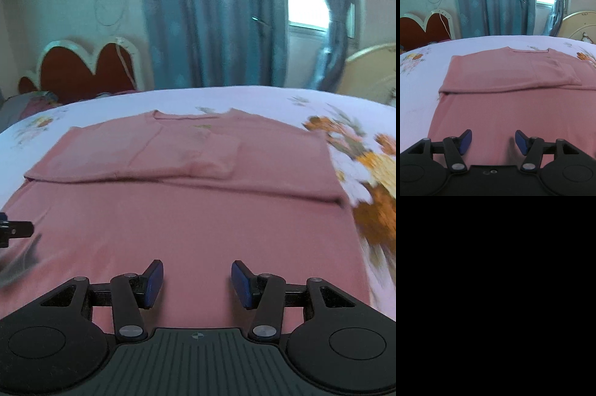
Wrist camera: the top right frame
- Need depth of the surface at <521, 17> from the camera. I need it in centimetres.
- 108 cm
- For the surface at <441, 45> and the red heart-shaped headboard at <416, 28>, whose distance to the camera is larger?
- The red heart-shaped headboard at <416, 28>
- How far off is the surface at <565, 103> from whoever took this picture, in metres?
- 0.25 m
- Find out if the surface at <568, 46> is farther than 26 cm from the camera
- Yes
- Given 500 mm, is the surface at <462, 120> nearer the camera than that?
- Yes
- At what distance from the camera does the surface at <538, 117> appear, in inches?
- 9 in
